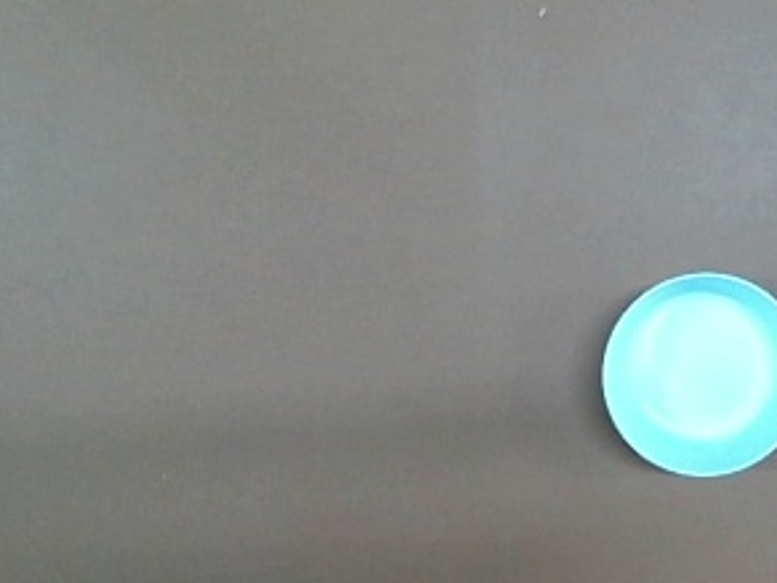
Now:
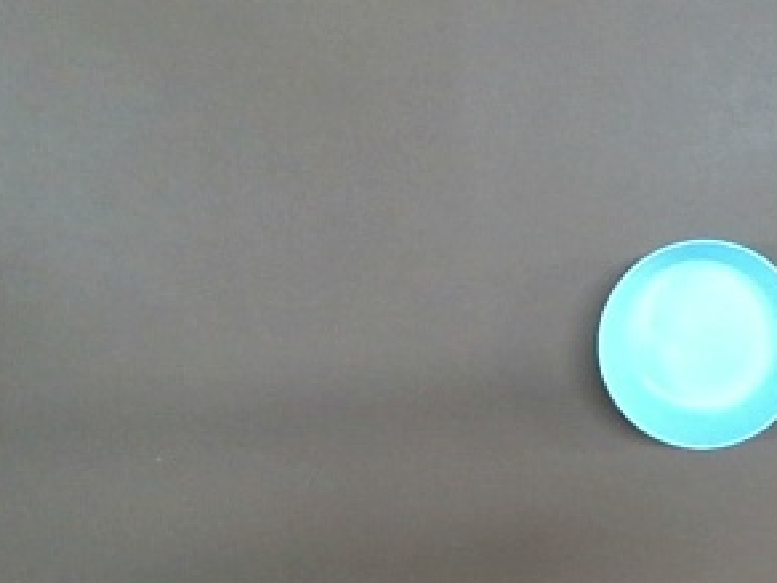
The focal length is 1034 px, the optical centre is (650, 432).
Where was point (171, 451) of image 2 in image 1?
[177, 469]
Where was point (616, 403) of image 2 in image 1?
[619, 431]
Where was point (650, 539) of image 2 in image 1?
[648, 564]
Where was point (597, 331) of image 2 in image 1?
[602, 361]
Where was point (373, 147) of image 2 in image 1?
[387, 176]
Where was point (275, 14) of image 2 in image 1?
[294, 46]
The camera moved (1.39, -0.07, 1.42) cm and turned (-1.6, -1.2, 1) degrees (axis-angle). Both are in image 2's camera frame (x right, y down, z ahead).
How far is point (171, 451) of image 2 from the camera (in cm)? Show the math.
Match in image 1: (177, 469)
Lens distortion: small
With the camera's turn undone = (177, 469) rotated by (1.6, 1.2, -1) degrees = (204, 448)
Shift in x = 204 - 171 = 33 px
Pixels from centre = 204 - 650 = -446 px
Depth = (focal length × move right - pixels from centre × move ahead) / shift = (1034 × 1.39 - (-446) × 1.42) / 33 = (1437.26 - (-633.32)) / 33 = 2070.58 / 33 = 62.7 cm
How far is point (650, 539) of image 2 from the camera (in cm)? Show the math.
Match in image 1: (648, 564)
Lens distortion: small
With the camera's turn undone = (648, 564) rotated by (1.6, 1.2, -1) degrees = (672, 535)
Shift in x = 672 - 650 = 22 px
Pixels from centre = 672 - 650 = 22 px
Depth = (focal length × move right - pixels from centre × move ahead) / shift = (1034 × 1.39 - 22 × 1.42) / 22 = (1437.26 - 31.24) / 22 = 1406.02 / 22 = 63.9 cm
